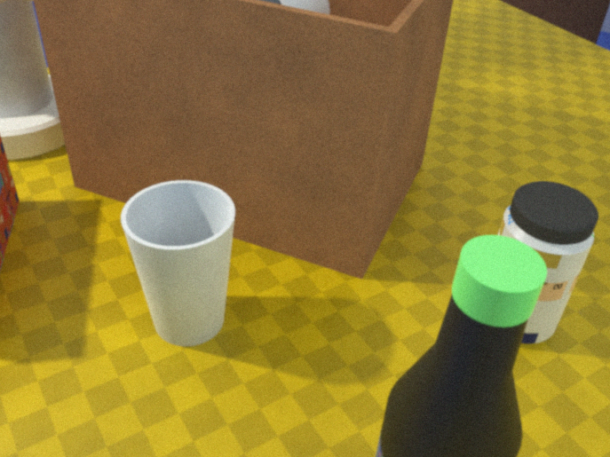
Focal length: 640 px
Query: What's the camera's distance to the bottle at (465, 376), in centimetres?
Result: 24.3 centimeters
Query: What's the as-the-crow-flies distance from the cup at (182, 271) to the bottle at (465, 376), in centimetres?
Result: 23.2 centimeters
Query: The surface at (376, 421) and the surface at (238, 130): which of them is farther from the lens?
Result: the surface at (238, 130)
